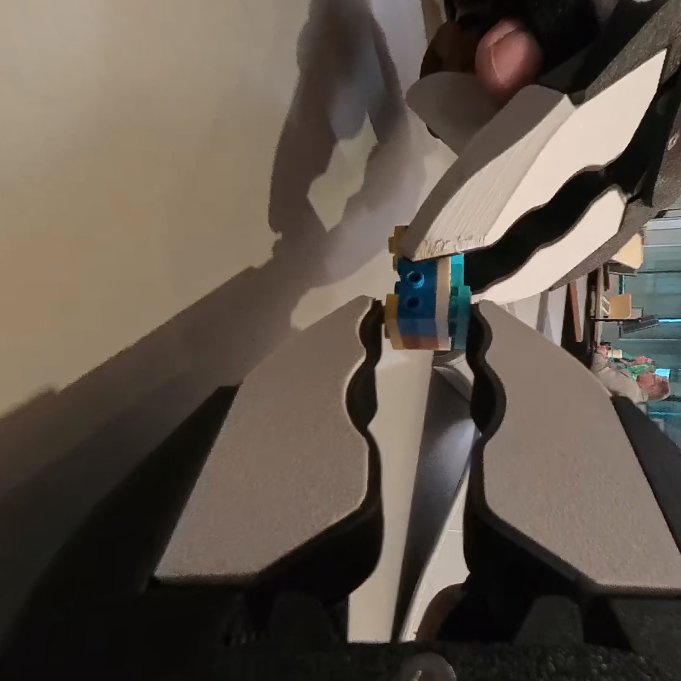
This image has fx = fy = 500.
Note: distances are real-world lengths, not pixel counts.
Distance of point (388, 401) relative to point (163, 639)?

16.8 centimetres.

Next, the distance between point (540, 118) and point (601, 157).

3.5 centimetres.

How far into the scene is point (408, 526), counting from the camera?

24.3 centimetres.

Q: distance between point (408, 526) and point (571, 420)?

17.7 centimetres.

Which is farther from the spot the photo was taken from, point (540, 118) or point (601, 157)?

Point (601, 157).

